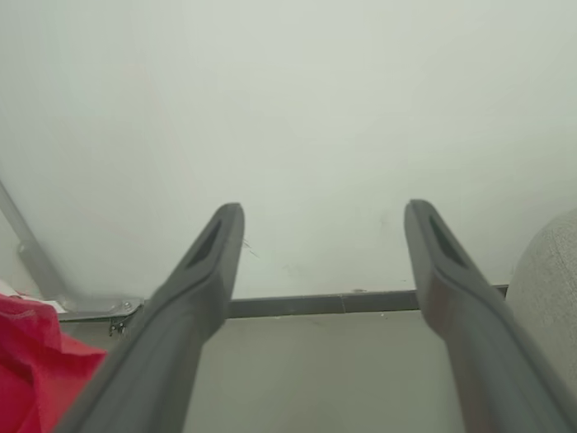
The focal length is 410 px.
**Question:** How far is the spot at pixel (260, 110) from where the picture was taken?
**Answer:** Approximately 63.2 centimeters.

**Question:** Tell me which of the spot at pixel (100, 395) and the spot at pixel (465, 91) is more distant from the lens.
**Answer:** The spot at pixel (465, 91).

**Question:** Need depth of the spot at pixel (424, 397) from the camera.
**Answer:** Approximately 62.0 centimeters.

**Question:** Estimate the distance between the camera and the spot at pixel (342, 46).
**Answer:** Approximately 55.3 centimeters.

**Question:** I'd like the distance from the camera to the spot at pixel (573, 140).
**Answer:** Approximately 55.0 centimeters.

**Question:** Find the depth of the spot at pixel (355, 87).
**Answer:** Approximately 57.9 centimeters.

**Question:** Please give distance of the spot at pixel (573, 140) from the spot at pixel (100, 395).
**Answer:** Approximately 66.0 centimeters.

